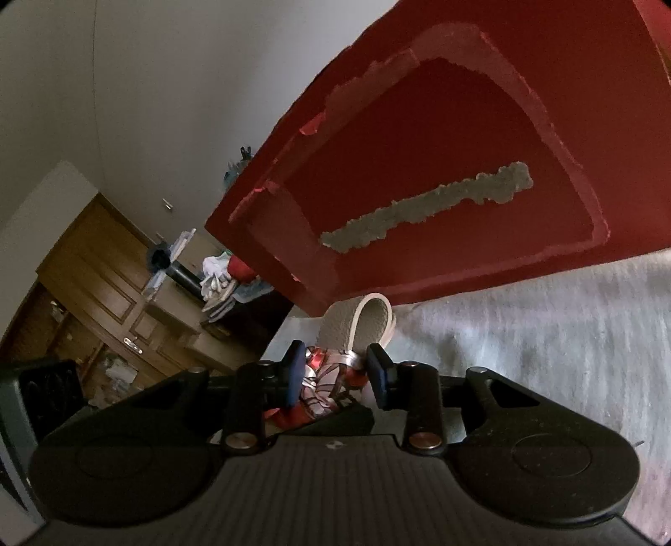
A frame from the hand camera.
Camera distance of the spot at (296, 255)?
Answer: 0.22 m.
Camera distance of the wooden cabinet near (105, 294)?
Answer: 2.09 m.
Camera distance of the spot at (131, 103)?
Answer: 1.02 m.
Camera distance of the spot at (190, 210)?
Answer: 1.56 m.
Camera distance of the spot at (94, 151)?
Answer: 1.52 m.
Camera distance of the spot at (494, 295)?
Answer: 0.15 m.
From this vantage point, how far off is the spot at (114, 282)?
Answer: 2.15 m.
